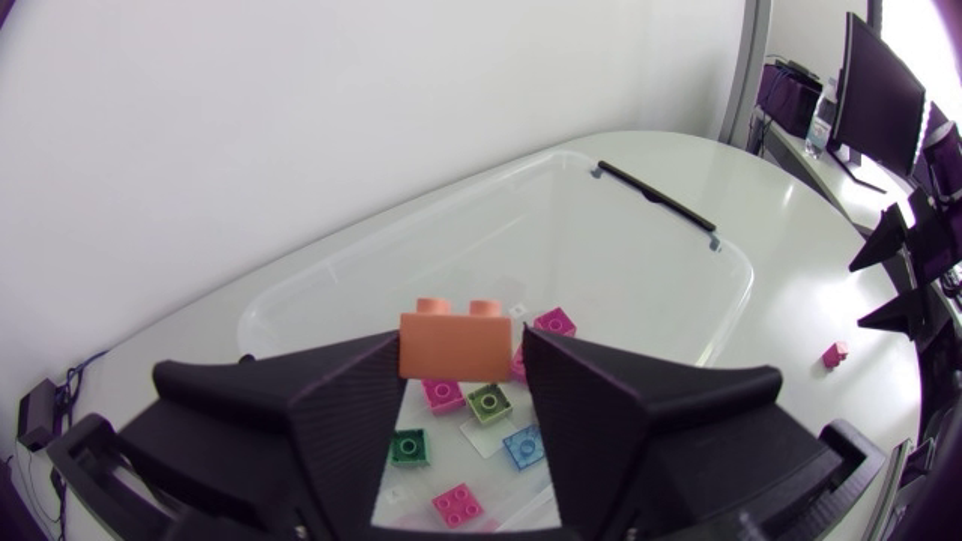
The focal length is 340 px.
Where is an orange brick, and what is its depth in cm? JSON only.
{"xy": [456, 346], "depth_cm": 9.8}
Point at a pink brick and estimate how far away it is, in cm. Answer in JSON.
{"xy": [456, 504], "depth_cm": 21.1}
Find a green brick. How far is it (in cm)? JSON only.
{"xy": [489, 403], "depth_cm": 27.9}
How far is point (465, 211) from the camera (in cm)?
23.9
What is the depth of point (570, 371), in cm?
6.7
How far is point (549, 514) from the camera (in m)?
0.212
